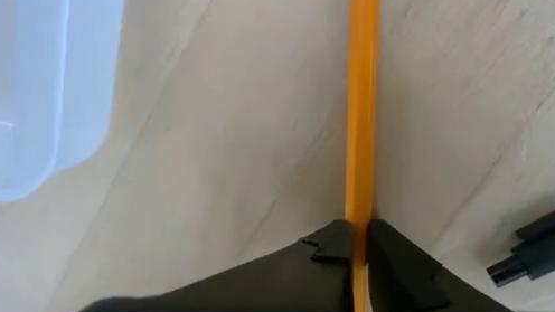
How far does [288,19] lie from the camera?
0.11 metres

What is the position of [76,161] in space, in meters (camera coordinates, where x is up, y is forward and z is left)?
(-0.002, 0.124, 0.065)

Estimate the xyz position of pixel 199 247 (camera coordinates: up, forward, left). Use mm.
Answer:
(-31, 122, 26)

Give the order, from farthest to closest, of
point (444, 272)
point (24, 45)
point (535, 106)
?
1. point (24, 45)
2. point (535, 106)
3. point (444, 272)

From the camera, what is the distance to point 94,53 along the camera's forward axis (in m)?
0.12

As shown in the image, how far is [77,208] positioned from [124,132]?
0.107 feet

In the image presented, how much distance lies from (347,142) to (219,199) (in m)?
0.04

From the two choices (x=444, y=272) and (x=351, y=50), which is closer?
(x=444, y=272)

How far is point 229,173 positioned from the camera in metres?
0.12

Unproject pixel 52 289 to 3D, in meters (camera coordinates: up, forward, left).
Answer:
(-0.048, 0.135, 0.081)

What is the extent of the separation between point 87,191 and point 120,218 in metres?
0.01

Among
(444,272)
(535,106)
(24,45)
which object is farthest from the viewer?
(24,45)

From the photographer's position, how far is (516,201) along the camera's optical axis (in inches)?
3.95

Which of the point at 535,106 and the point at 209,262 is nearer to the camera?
the point at 535,106

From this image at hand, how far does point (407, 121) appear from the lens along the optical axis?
4.06 inches

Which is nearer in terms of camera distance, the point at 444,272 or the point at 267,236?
the point at 444,272

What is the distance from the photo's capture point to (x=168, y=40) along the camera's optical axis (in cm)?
11.3

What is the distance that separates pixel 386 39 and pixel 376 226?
2.06 inches

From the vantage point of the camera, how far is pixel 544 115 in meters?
0.10

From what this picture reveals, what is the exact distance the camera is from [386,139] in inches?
4.13

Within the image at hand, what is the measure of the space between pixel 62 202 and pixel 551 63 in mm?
158

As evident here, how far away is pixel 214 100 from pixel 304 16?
1.43 inches

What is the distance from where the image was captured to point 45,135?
12.3 centimetres
